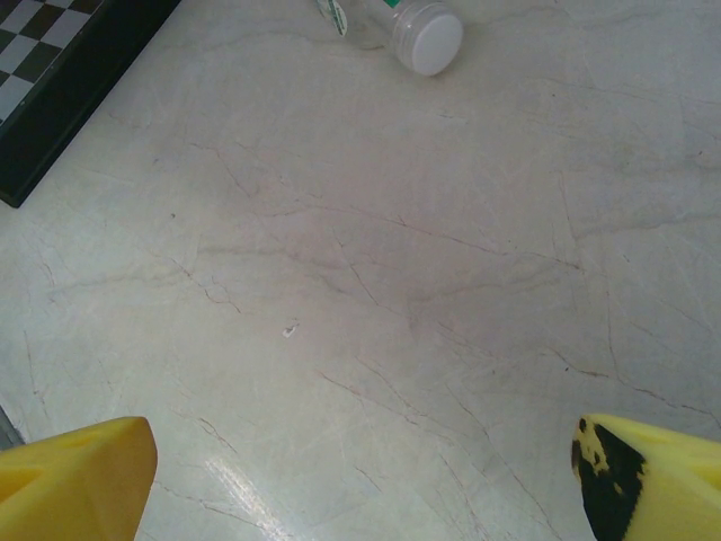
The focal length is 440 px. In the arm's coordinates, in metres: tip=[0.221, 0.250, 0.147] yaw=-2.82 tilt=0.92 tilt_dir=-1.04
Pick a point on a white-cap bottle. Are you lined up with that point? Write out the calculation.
White-cap bottle: pixel (421, 30)
Where the gripper would land, going straight down: (436, 459)
Gap right in the image ~ 0.017 m, ignoring height (the point only appears left of the landing spot because of the viewpoint)
Gap up in the image ~ 0.228 m
Image right, in the arm's axes = (cos(yaw), sin(yaw)) = (cos(-2.82), sin(-2.82)) = (-0.949, -0.316)
Image up, in the arm's axes = (-sin(yaw), cos(yaw)) = (0.316, -0.949)
Move = gap right * image right + gap up * image up = 0.017 * (-0.949, -0.316) + 0.228 * (0.316, -0.949) = (0.056, -0.222) m
Goal = tip + move = (0.221, 0.250) + (0.056, -0.222) = (0.277, 0.028) m
Length of the move = sqrt(0.056**2 + (-0.222)**2) = 0.229 m
Lined up (within 0.02 m)? 0.229 >= 0.02, so no
